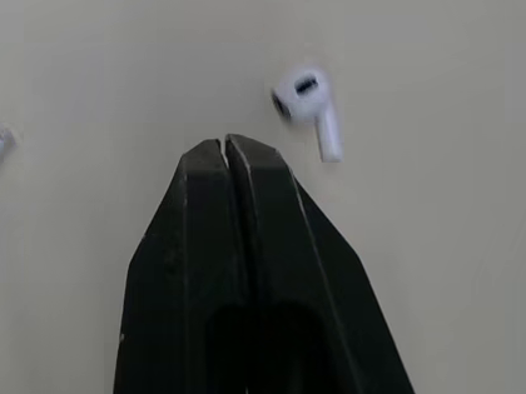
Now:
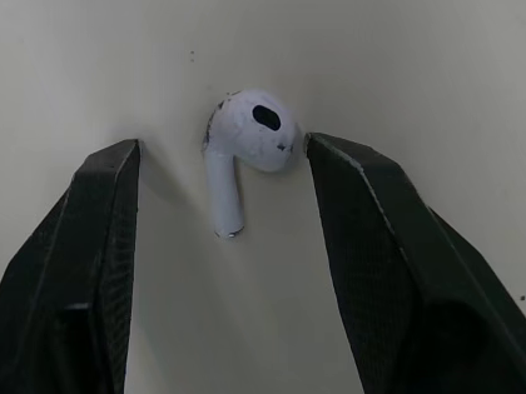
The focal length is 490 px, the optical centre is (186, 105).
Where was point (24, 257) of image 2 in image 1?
on the gripper
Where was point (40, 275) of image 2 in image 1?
on the gripper
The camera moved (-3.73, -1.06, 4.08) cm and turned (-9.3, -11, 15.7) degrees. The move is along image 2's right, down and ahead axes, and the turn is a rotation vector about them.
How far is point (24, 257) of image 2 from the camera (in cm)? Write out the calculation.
In image 1: it moves with the camera, so can't triangulate
Estimated depth ≈ 6.8 cm
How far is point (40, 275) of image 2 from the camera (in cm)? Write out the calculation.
In image 1: it moves with the camera, so can't triangulate
Estimated depth ≈ 6.5 cm
